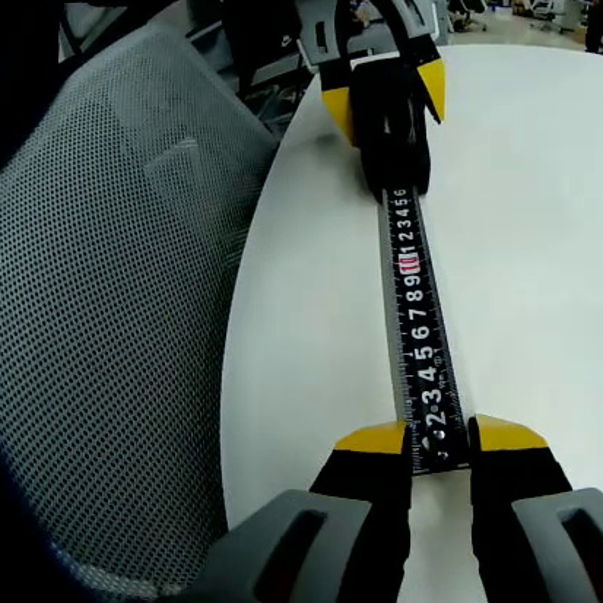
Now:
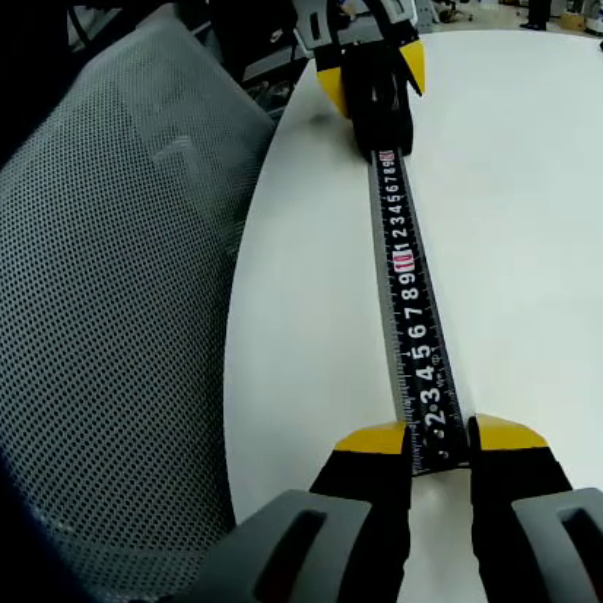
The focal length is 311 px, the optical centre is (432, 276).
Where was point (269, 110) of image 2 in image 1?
[276, 116]
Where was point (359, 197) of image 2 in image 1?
[366, 239]
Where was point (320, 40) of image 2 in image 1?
[326, 54]
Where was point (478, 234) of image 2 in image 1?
[501, 295]
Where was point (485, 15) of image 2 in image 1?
[499, 25]
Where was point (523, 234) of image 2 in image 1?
[551, 296]
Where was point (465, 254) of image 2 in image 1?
[486, 320]
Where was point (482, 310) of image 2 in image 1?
[503, 389]
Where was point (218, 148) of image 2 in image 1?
[213, 166]
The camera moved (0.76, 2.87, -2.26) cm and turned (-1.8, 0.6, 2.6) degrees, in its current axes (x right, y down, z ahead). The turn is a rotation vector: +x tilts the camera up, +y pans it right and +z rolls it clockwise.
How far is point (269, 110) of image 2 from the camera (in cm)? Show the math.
Match in image 1: (276, 116)
Lens distortion: too large to triangulate
Depth ≈ 111.9 cm
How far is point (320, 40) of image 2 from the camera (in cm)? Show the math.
Match in image 1: (326, 54)
Lens distortion: too large to triangulate
Depth ≈ 18.2 cm
